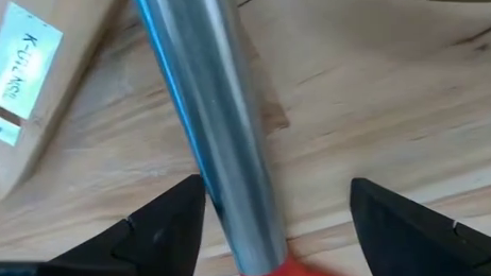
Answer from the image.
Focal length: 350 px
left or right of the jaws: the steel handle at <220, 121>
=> Should be left.
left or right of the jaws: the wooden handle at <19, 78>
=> Should be left.
